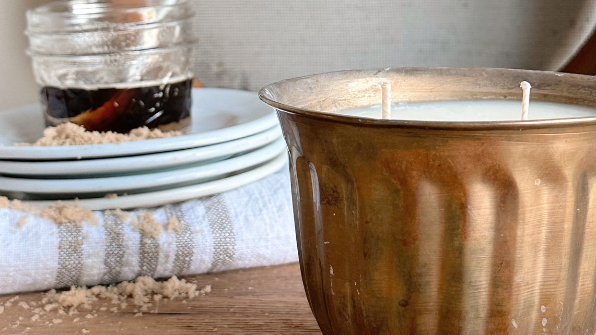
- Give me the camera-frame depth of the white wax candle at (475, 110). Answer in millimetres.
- 446 millimetres
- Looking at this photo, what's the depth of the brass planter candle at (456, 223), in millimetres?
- 401 millimetres
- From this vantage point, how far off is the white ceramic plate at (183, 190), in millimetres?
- 541 millimetres
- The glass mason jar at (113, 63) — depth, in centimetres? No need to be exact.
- 59 centimetres
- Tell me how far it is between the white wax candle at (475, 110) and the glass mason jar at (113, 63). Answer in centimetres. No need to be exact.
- 21 centimetres
